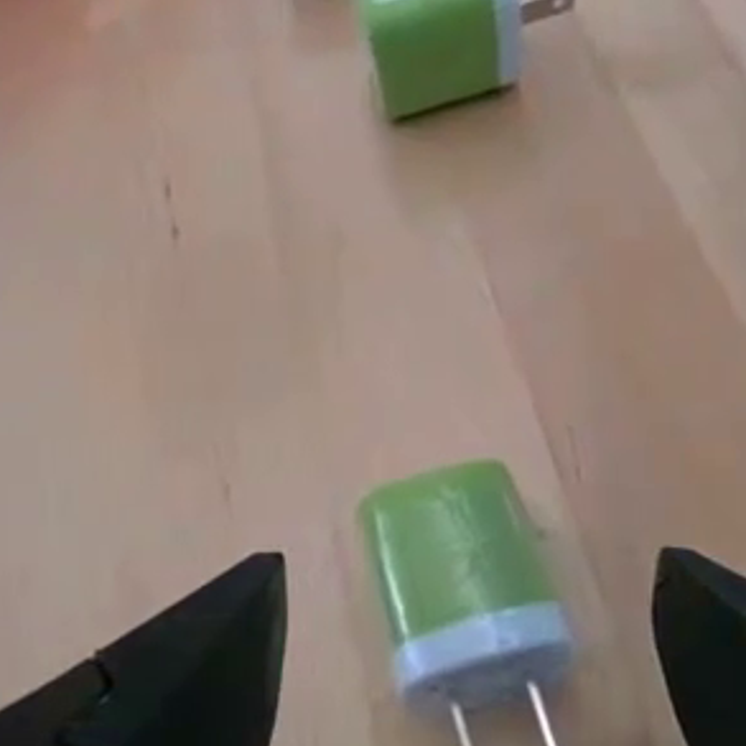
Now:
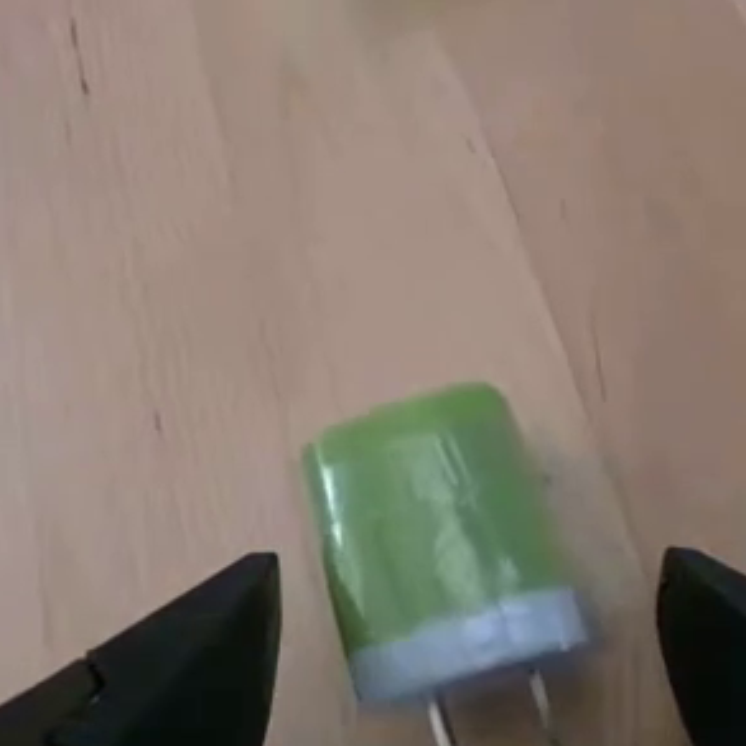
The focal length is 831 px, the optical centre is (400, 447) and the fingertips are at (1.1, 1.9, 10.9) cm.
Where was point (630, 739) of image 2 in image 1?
[602, 739]
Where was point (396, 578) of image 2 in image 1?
[420, 596]
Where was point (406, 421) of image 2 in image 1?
[433, 486]
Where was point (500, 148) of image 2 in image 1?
[503, 300]
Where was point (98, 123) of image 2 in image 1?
[185, 260]
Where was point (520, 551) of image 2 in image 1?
[520, 577]
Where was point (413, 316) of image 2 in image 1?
[430, 421]
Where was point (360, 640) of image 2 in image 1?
[399, 638]
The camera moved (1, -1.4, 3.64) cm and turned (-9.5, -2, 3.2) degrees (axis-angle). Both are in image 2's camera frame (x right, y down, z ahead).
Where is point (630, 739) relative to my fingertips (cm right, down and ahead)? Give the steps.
In image 1: (602, 739)
Lens distortion: small
Without the rotation = (602, 739) rotated by (9.5, 2, -3.2) degrees = (636, 582)
Parallax in y = 582 − 739 = -157 px
Pixels from centre = 582 − 447 = 135 px
Depth = (focal length × move down − pixels from centre × move ahead) ÷ parallax = (831 × (-1.4) − 135 × 3.64) ÷ (-157) = (-1163.4 − 491.4) ÷ (-157) = -1654.8 ÷ (-157) = 10.5 cm
Right of the camera = (x − centre x) × depth ÷ focal length = (630 − 400) × 10.5 ÷ 831 = 2.9 cm
Down from the camera = (y − centre y) × depth ÷ focal length = (739 − 447) × 10.5 ÷ 831 = 3.7 cm
Offset = (right, down, depth) − fingertips = (2.9, 3.7, 10.5) − (1.1, 1.9, 10.9) = (1.8, 1.8, -0.4) cm
Between the fingers? maybe
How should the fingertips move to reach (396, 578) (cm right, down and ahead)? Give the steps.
In image 1: (420, 596)
Lens distortion: small
Without the rotation = (420, 596) rotated by (9.5, 2, -3.2) degrees = (453, 455)
Parallax in y = 455 − 578 = -123 px
Pixels from centre = 455 − 447 = 8 px
Depth = (focal length × move down − pixels from centre × move ahead) ÷ parallax = (831 × (-1.4) − 8 × 3.64) ÷ (-123) = (-1163.4 − 29.12) ÷ (-123) = -1192.52 ÷ (-123) = 9.7 cm
Right of the camera = (x − centre x) × depth ÷ focal length = (396 − 400) × 9.7 ÷ 831 = 0.0 cm
Down from the camera = (y − centre y) × depth ÷ focal length = (578 − 447) × 9.7 ÷ 831 = 1.5 cm
Offset = (right, down, depth) − fingertips = (0.0, 1.5, 9.7) − (1.1, 1.9, 10.9) = (-1.1, -0.4, -1.2) cm
Between the fingers? yes
